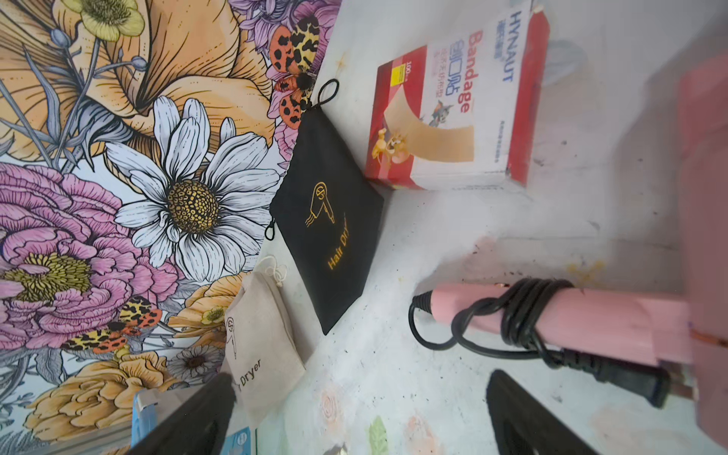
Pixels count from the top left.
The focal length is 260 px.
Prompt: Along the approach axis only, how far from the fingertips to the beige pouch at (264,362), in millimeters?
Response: Around 197 millimeters

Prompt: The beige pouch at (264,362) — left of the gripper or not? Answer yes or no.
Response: Yes

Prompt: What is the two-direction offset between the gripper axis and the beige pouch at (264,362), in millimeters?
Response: 140 millimeters left, 234 millimeters down

